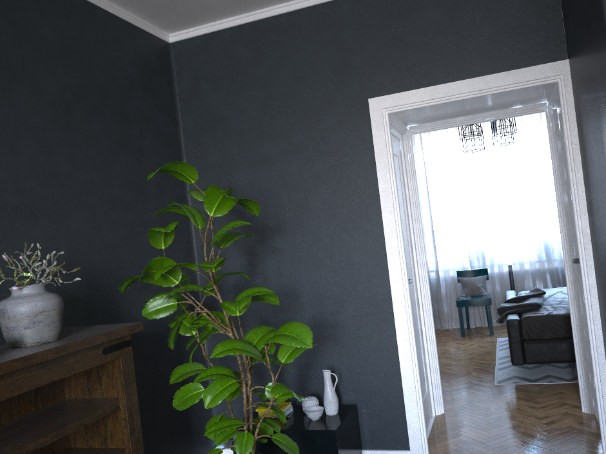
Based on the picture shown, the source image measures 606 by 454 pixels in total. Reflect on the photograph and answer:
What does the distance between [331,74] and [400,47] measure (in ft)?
1.51

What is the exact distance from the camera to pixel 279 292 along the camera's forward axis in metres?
3.81

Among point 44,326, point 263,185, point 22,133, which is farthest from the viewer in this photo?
point 263,185

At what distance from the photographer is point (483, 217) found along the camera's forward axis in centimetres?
769

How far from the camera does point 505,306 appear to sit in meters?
5.30

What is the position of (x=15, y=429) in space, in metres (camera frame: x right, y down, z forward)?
(-1.13, 0.80, 2.23)

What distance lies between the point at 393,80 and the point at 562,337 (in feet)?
9.43

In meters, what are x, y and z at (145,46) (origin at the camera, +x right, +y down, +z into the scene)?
(-1.03, -1.18, 3.75)

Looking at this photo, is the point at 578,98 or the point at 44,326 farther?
the point at 578,98

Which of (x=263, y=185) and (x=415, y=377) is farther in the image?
(x=263, y=185)

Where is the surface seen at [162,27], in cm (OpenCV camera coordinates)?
(-95, -135, 389)

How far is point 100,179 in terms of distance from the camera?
10.4ft

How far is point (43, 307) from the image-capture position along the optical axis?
2.20 metres

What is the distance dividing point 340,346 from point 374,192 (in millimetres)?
1009

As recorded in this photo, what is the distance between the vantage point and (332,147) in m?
3.67

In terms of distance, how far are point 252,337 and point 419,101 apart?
5.73ft

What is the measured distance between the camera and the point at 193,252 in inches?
158

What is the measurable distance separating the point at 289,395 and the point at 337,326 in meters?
1.13

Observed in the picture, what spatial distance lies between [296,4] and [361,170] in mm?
1169

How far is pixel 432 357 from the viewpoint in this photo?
4.38 meters

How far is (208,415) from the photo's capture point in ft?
12.9

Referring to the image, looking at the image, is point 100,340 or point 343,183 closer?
point 100,340

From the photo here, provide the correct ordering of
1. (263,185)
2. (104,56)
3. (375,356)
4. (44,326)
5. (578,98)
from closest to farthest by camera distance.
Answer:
1. (44,326)
2. (578,98)
3. (104,56)
4. (375,356)
5. (263,185)
